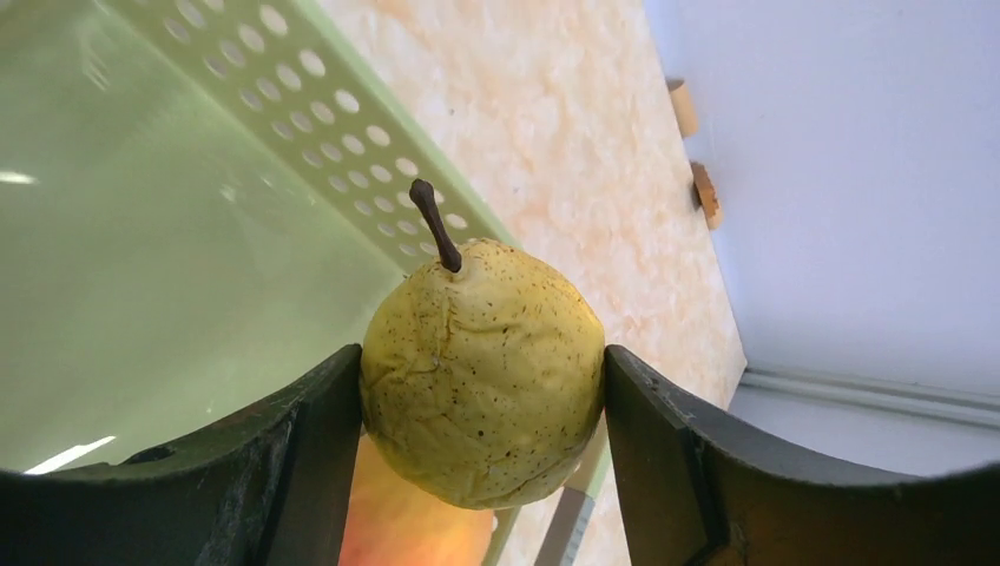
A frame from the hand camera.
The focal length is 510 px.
1. What is the camera-relative position of the speckled yellow pear, in centimeters, with the axes x right, y down, z forward?
(-0.4, 1.9, 11.6)
